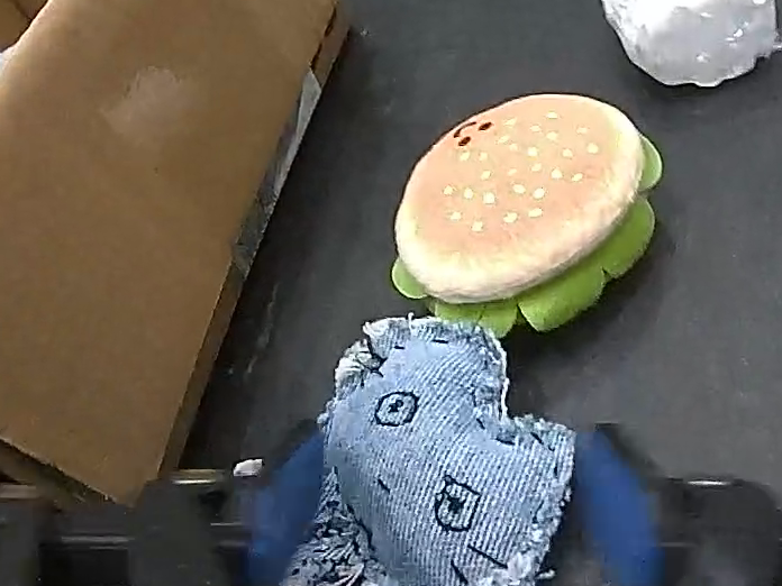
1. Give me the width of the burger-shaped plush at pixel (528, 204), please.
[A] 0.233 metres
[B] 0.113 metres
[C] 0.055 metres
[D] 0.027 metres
C
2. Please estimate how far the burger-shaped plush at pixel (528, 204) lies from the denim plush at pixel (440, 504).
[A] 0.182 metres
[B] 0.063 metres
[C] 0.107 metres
B
